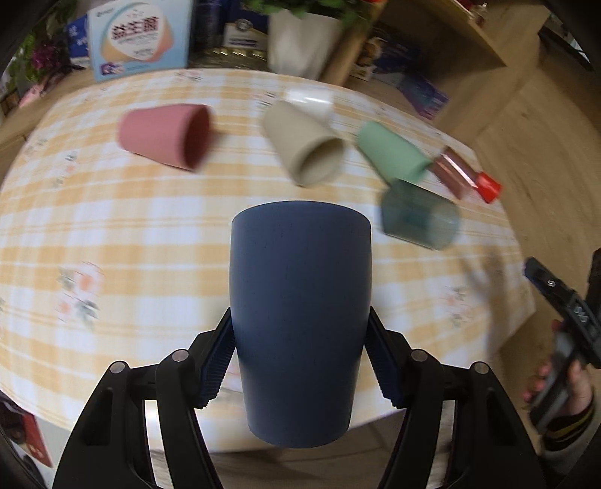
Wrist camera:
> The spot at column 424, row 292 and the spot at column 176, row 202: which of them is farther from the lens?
The spot at column 424, row 292 is the farther one.
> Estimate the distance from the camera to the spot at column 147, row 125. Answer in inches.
That's 6.7 inches.
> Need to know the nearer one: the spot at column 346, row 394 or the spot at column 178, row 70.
That would be the spot at column 346, row 394.
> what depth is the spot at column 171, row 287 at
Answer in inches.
Close to 6.9 inches.
